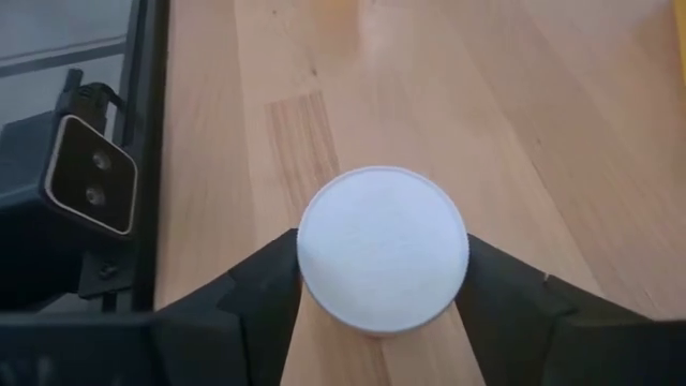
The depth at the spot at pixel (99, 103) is 17.6 cm.
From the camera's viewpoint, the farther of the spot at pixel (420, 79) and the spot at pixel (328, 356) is the spot at pixel (420, 79).
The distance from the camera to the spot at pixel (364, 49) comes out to 21.7 cm.
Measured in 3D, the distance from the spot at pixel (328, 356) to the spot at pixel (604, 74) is 21.3 cm.
